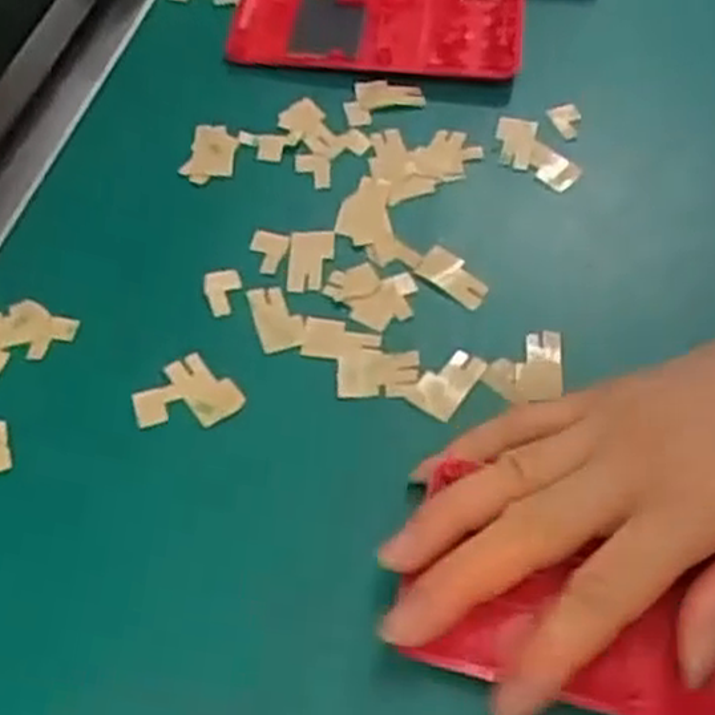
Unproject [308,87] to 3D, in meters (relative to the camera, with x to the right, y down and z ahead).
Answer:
(-0.020, -0.112, 0.420)

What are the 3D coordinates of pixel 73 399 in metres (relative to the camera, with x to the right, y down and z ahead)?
(-0.093, 0.014, 0.342)

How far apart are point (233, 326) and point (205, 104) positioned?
0.109 meters

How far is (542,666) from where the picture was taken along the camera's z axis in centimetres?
26.9

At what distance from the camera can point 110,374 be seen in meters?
0.348

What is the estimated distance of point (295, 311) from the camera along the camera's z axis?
1.181ft

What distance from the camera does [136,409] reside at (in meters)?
0.339

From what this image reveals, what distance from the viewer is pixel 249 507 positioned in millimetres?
321

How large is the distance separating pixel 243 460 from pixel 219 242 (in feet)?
0.295

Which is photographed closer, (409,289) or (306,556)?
(306,556)

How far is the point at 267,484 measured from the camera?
32.4cm

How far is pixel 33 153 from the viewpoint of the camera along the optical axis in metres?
0.451

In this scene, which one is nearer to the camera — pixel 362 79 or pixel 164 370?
pixel 164 370

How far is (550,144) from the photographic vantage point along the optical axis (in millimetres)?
400

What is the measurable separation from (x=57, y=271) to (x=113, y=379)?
0.154 ft

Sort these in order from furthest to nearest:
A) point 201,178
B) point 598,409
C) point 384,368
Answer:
point 201,178 > point 384,368 > point 598,409

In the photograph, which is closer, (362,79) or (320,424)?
(320,424)

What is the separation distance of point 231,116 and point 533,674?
0.814ft

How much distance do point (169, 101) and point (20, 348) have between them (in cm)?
12.0

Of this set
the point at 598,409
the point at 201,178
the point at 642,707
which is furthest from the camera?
the point at 201,178

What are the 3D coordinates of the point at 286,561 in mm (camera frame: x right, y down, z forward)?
(-22, 62, 316)

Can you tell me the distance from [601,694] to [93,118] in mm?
274

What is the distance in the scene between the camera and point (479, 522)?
28.8 centimetres
